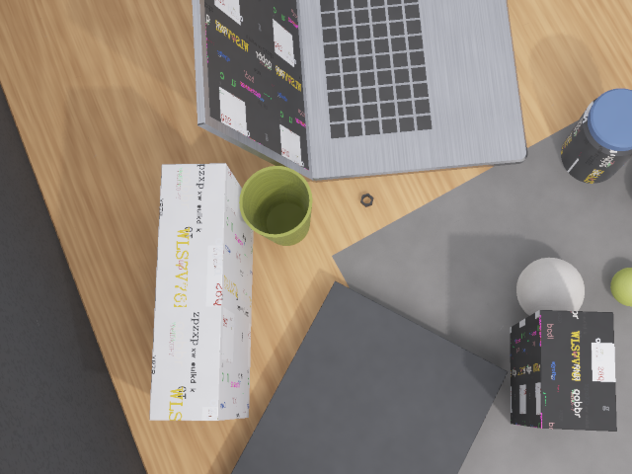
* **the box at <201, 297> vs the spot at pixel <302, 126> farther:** spot at pixel <302, 126>
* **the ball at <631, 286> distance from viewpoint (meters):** 0.802
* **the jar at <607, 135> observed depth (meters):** 0.749
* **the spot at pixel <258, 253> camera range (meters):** 0.879
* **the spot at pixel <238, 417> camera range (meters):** 0.782
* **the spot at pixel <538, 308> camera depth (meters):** 0.790
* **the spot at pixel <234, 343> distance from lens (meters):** 0.764
